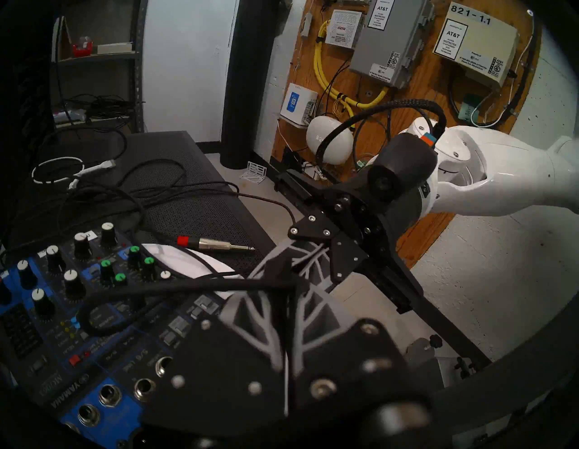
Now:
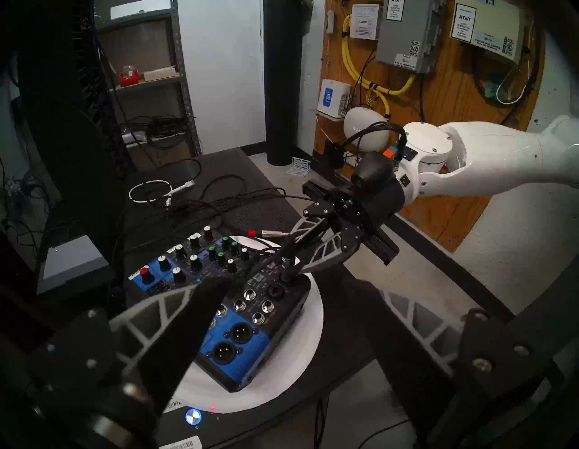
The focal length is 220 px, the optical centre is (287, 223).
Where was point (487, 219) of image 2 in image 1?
[444, 242]
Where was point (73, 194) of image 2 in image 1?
out of view
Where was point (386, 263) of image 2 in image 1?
[408, 308]
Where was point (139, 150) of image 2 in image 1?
[71, 130]
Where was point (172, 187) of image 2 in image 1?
[84, 167]
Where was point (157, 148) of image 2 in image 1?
[94, 130]
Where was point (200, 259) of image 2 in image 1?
[84, 279]
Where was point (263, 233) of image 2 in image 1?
[201, 242]
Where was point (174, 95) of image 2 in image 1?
[126, 75]
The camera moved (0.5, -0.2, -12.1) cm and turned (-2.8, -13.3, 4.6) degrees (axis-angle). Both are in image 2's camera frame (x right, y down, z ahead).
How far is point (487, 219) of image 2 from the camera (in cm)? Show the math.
In image 1: (444, 242)
Lens distortion: too large to triangulate
Depth ≈ 83.5 cm
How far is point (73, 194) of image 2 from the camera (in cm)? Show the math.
In image 1: out of view, so can't triangulate
Depth ≈ 42.1 cm
